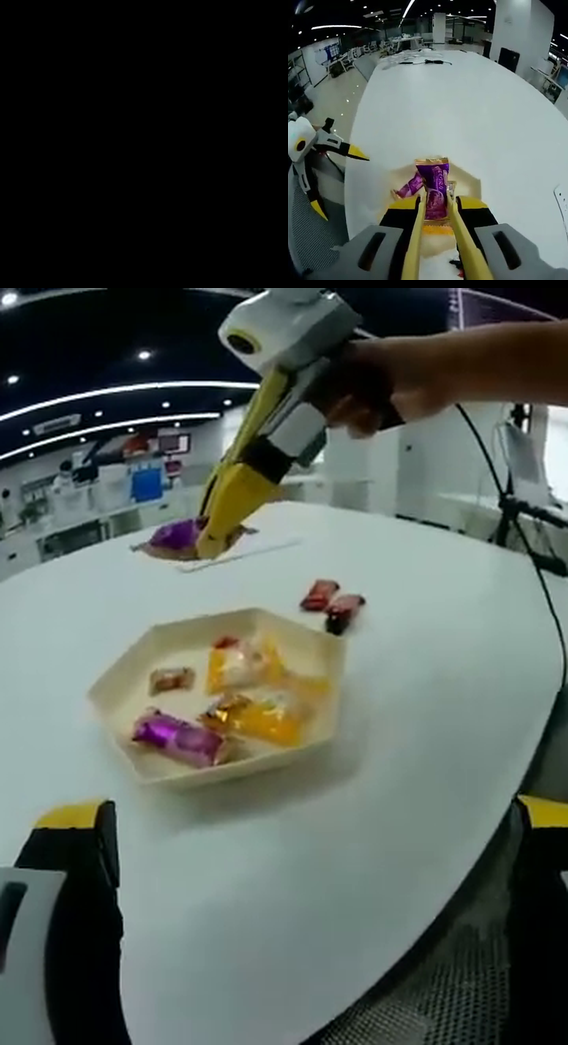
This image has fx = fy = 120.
The spot at pixel (x=409, y=46) is further than the purple wrapped candy at (x=435, y=185) by how much in metres? No need to be exact.
Answer:
Around 3.85 meters, I think.
How far off is the spot at pixel (x=385, y=143) from whoever took this picture in metres? No need to be exact.
Answer:
Somewhere near 0.35 meters.
Am I right that the spot at pixel (x=510, y=135) is closer to the camera than the spot at pixel (x=390, y=178), or not? Return a boolean.
Answer:
false
Give me the range from the camera to the spot at pixel (x=360, y=209). In metres, please. No need to be exact.
Answer:
Estimated at 0.23 meters.
